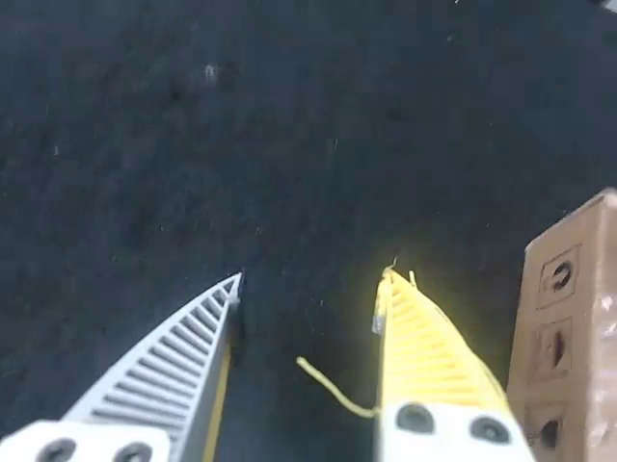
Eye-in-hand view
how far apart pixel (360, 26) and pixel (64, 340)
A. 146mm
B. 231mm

B.

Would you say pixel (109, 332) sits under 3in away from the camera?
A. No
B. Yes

A.

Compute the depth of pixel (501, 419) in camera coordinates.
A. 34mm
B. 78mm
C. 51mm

B.

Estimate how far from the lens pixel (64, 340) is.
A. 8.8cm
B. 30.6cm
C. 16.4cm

C.

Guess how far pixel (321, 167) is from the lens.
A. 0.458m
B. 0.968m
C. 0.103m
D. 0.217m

D.

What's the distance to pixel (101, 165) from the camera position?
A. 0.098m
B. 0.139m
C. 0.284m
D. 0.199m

D.

